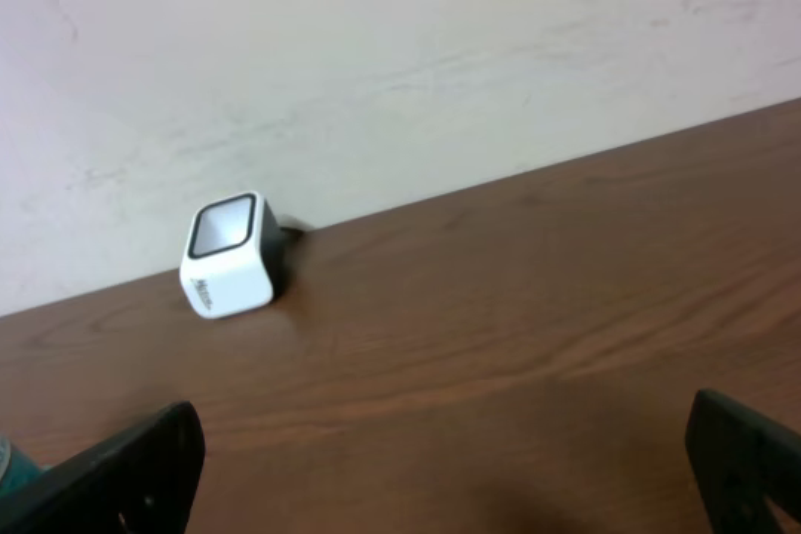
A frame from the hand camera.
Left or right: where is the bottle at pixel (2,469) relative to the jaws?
Left
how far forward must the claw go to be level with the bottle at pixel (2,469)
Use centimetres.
12.9 cm
